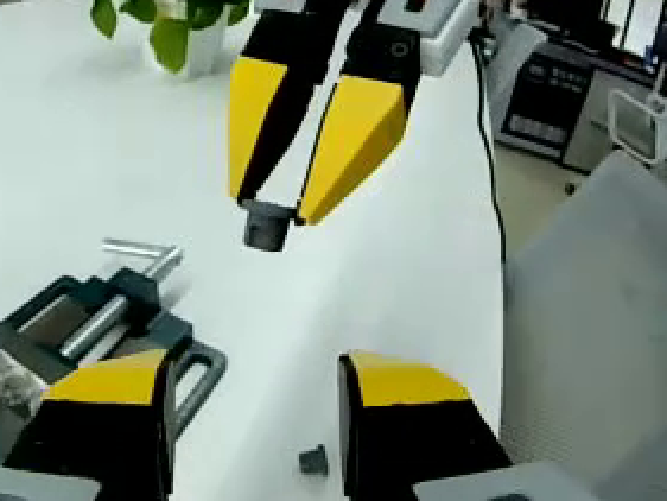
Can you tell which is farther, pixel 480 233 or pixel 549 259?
pixel 480 233

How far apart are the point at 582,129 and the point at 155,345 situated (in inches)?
121.28

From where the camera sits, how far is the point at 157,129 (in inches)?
22.77

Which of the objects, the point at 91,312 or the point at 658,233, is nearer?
the point at 91,312

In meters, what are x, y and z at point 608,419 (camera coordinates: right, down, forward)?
(0.179, 0.117, 0.279)

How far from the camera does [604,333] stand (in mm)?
329

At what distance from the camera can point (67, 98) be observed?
0.60 m

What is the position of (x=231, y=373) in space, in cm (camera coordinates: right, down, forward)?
(-6.3, 8.2, 31.6)

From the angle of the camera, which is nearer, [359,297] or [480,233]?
[359,297]

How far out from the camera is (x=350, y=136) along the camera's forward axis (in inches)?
5.81

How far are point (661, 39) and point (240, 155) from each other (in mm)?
3270

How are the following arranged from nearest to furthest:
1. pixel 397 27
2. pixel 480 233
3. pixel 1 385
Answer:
pixel 397 27 → pixel 1 385 → pixel 480 233

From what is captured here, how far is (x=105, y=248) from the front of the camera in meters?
0.35

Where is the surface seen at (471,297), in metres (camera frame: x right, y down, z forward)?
(0.124, 0.046, 0.443)

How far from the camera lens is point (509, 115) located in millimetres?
2953

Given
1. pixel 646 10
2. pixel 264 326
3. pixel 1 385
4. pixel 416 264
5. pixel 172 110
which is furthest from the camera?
pixel 646 10

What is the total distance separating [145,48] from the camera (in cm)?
81.8

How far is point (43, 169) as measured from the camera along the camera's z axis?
445mm

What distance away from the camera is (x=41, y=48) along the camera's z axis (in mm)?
747

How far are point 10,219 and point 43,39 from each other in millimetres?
643

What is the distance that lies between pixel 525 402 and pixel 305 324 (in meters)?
0.18

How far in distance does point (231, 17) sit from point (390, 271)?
57.7 cm

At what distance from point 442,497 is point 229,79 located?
2.699 ft
